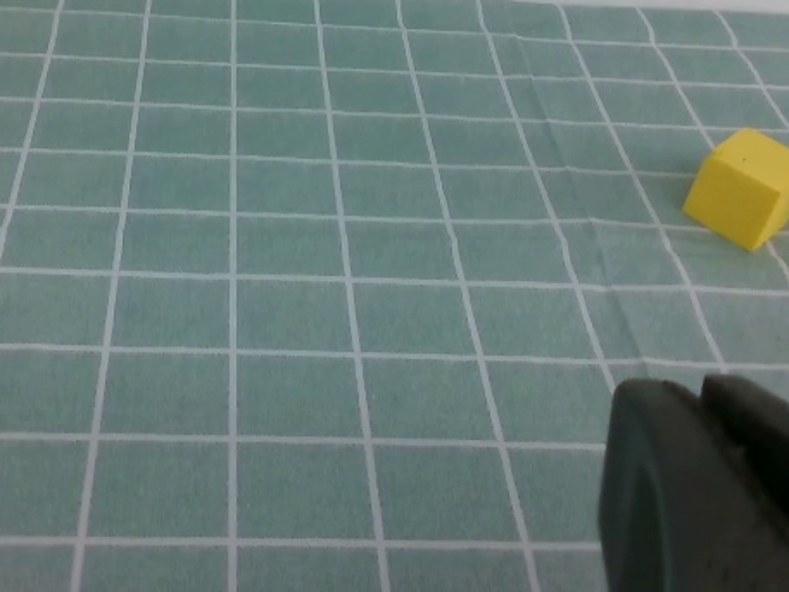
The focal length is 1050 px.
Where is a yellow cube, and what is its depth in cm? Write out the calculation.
Position in the image: (748, 185)
Opposite edges: (722, 236), (773, 140)
Apparent size = √((773 - 722)² + (236 - 140)²) = 109 px
True size ≈ 4.9 cm
Distance from the camera = focal length · true size / apparent size = 1050 · 4.9 / 109 = 47.2 cm
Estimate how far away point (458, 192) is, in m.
0.492
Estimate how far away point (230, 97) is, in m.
0.539
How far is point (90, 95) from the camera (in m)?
0.529
